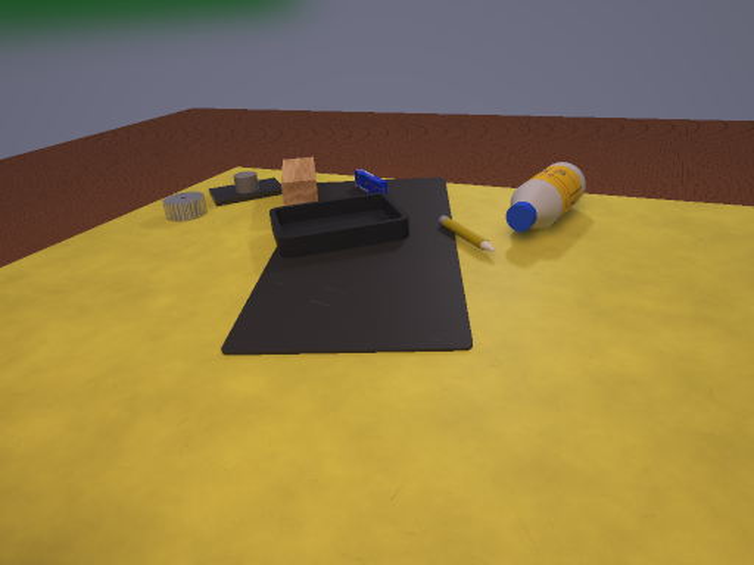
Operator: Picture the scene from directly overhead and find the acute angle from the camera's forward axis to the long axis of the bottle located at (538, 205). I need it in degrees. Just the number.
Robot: 38
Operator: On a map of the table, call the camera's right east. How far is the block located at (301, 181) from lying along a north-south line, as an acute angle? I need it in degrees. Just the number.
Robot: 5
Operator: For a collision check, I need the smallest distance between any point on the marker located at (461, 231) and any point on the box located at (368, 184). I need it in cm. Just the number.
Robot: 12.6
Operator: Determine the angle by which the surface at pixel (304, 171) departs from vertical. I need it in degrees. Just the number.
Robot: 90
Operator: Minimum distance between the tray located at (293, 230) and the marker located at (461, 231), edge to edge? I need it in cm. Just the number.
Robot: 3.9
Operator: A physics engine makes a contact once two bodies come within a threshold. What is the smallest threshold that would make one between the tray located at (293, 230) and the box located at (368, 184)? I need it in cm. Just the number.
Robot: 3.8
